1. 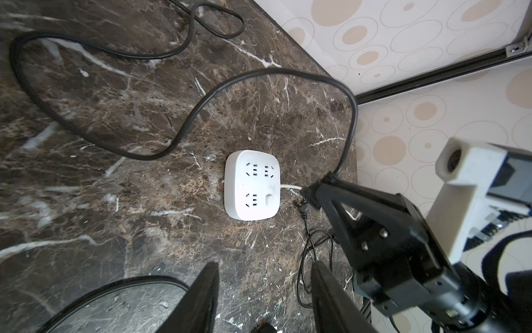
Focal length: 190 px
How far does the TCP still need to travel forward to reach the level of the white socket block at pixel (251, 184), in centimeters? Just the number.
17.1
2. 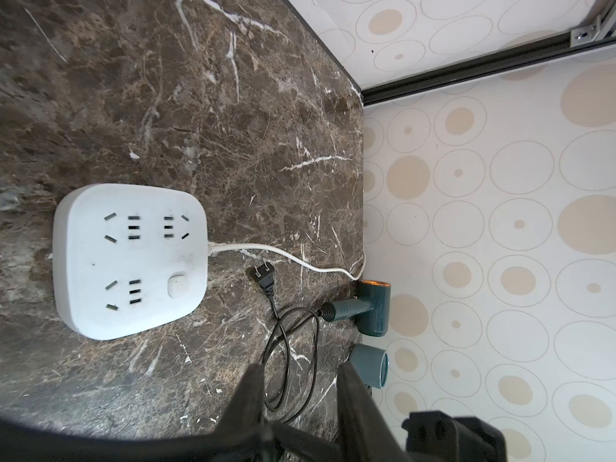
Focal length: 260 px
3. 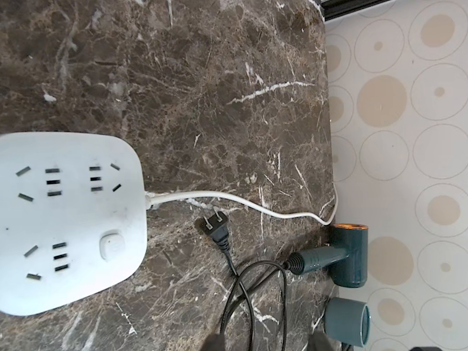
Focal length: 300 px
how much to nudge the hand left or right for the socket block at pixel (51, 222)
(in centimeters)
12.4 left
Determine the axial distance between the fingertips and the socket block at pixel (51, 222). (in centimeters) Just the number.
8.4
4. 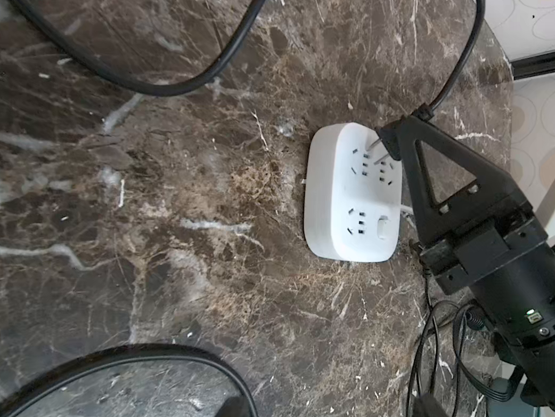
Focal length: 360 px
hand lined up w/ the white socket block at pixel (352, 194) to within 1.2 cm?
No.
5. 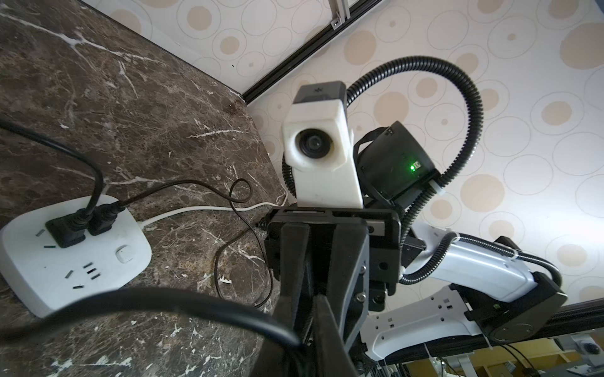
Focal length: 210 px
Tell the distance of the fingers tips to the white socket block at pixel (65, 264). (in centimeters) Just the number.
23.6
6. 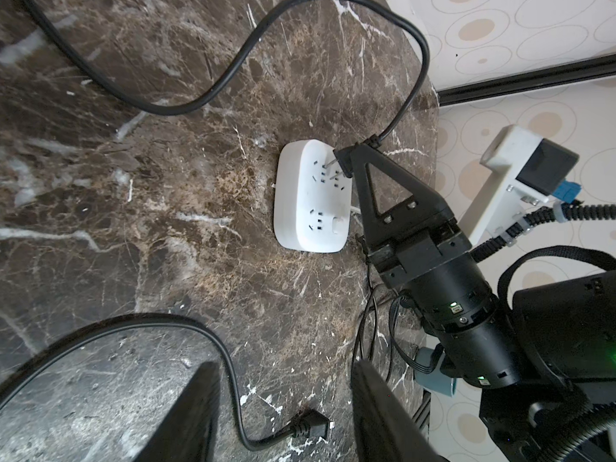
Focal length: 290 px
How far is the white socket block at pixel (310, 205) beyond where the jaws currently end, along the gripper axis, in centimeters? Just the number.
17.3
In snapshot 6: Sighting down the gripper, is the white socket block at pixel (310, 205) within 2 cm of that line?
No.
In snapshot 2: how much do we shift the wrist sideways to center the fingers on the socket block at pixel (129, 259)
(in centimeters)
11.5 left
